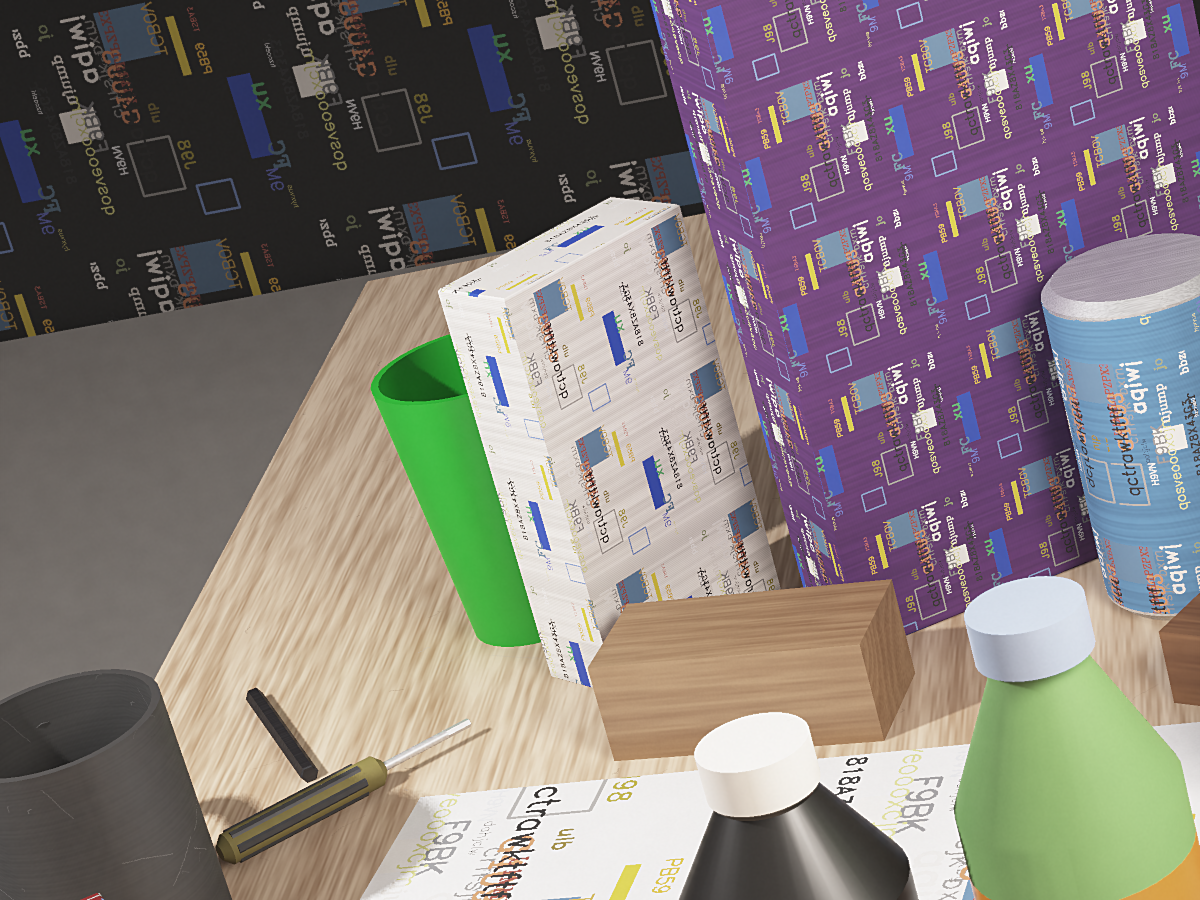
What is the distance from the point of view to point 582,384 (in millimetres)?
1213

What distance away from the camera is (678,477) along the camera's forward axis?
1249 mm

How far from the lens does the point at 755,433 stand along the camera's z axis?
1.44 m

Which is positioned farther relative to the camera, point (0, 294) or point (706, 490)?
point (0, 294)

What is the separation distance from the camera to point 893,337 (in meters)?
1.19

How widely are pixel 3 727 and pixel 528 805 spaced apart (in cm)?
18.2

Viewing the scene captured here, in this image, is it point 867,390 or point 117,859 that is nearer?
point 117,859

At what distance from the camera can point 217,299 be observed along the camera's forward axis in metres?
4.12

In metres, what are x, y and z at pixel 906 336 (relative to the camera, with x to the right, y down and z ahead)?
(0.108, -0.040, 1.193)

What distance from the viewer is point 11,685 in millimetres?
3202

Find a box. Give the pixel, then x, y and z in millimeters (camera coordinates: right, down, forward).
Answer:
[607, 424], at (3, -9, 1223)

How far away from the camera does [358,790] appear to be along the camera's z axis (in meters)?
1.21

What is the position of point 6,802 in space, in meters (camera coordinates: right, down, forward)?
(-0.192, 0.114, 1.100)

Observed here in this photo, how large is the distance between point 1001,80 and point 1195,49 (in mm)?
75

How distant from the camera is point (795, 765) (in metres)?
0.85

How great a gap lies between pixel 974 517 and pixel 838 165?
0.474ft

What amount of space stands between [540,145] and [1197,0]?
2.528 feet

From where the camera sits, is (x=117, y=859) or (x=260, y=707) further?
(x=260, y=707)
